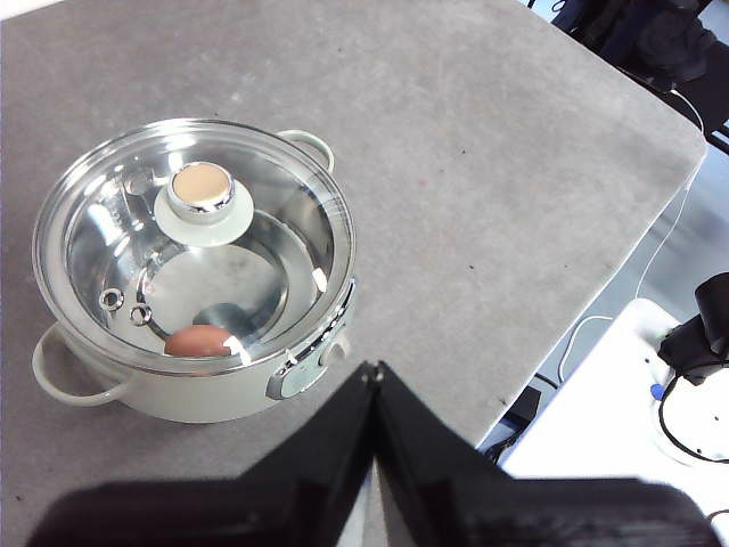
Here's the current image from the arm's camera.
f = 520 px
**Question:** So how far is the reddish-brown egg at (199, 340) from the pot at (188, 275)? Answer in mm. A rough figure will do.
**Answer:** 140 mm

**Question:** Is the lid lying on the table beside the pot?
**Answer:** No, the lid is on top of the pot.

**Question:** How far back from the lens is the pot at (188, 275)? Answer in mm. A rough figure will do.
**Answer:** 522 mm

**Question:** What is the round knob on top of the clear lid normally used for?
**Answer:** It is used for gripping and lifting the lid.

**Question:** What is the Euclidean distance between the spot at (564, 173) and the spot at (636, 380)? Answer in mm. A rough figure will do.
**Answer:** 297 mm

**Question:** Which is the closer of the two, the spot at (636, 380) or the reddish-brown egg at (199, 340)?
**Answer:** the reddish-brown egg at (199, 340)

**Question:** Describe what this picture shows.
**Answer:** A white pot with a clear lid sits on a grey tabletop with a reddish-brown object inside it, while dark gripper fingers show at the bottom and a white surface with cables is at the right.

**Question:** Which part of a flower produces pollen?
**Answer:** The anther

